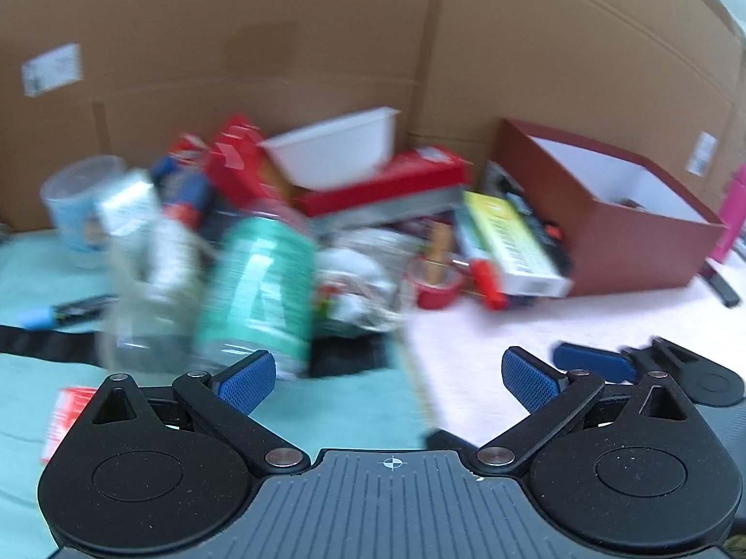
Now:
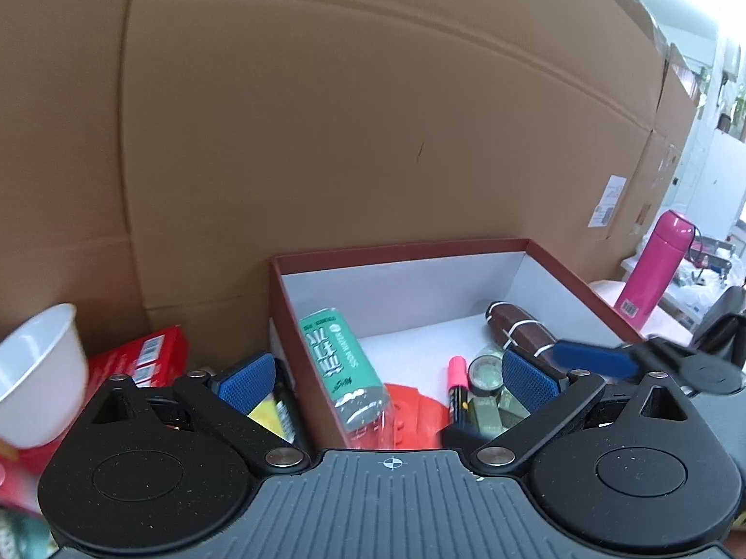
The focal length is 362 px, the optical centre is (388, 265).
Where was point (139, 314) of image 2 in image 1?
[405, 137]
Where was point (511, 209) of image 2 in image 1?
[635, 132]
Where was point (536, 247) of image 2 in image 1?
[655, 166]
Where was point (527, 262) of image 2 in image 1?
[648, 175]
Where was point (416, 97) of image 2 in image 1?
[586, 42]
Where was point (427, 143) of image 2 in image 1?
[591, 71]
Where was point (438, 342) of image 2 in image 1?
hidden
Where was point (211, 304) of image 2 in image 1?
[457, 142]
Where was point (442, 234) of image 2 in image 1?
[594, 136]
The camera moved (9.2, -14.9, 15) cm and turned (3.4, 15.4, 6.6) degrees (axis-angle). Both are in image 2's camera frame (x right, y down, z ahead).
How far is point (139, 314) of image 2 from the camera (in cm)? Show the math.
Match in image 1: (405, 137)
Lens distortion: too large to triangulate
Estimated depth ≈ 22.6 cm
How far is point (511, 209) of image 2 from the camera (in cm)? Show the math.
Match in image 1: (635, 132)
Lens distortion: too large to triangulate
Estimated depth ≈ 37.2 cm
